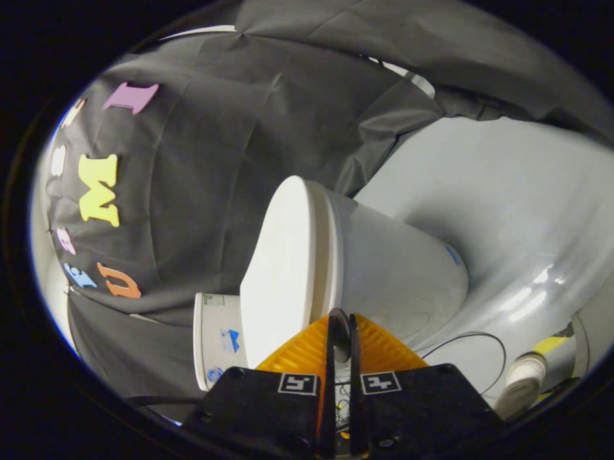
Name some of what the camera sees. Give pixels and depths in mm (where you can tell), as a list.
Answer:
- white toilet [391,269]
- thin black cable [474,334]
- white tank [216,340]: 443 mm
- seat [328,256]

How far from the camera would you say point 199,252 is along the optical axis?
1021mm

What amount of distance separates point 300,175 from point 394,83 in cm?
61.2

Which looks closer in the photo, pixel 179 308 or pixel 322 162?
pixel 322 162

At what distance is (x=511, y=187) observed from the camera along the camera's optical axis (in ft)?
0.941

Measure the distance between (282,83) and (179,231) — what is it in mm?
869

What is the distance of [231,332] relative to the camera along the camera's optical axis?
0.486 metres

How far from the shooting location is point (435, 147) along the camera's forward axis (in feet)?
1.807

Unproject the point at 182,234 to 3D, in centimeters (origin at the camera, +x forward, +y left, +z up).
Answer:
(92.5, 64.0, -2.5)

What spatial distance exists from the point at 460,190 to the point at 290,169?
0.676 m

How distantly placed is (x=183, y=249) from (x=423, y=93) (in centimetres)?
134.7

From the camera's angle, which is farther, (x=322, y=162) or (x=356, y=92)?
(x=322, y=162)

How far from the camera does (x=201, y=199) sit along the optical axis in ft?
2.798

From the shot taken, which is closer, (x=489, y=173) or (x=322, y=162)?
(x=489, y=173)

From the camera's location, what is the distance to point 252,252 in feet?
3.672

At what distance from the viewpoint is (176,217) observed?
2.816 feet

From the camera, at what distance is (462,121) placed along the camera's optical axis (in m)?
0.436

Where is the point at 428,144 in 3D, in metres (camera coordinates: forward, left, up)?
(0.587, -0.410, 0.354)
